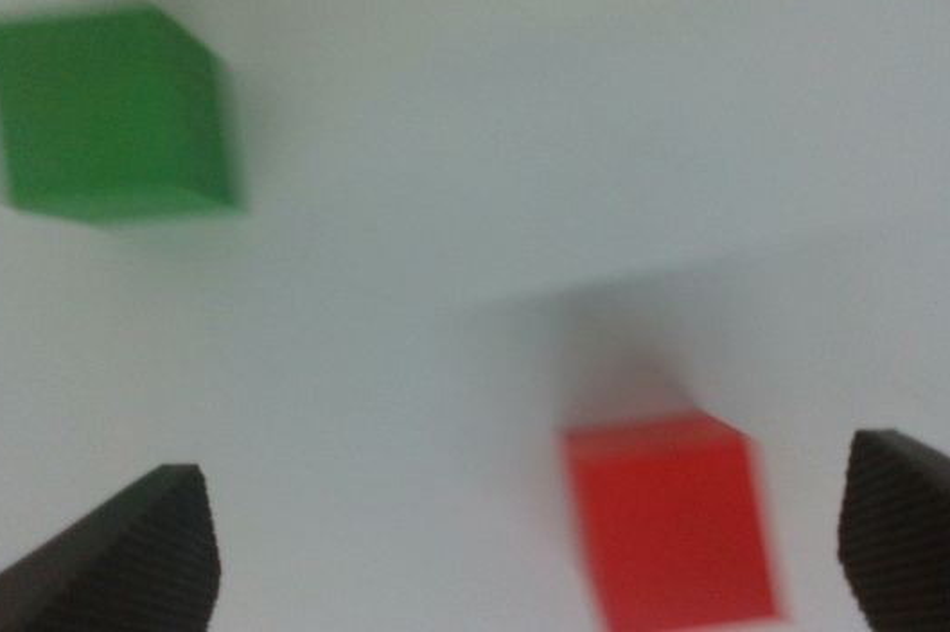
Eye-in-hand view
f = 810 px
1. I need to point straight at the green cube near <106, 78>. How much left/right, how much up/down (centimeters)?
left by 10.2 centimeters and up by 4.9 centimeters
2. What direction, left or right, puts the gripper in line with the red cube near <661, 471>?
right
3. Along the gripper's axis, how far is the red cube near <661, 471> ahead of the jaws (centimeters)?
7.9 centimeters
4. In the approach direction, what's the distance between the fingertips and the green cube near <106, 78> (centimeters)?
11.6 centimeters
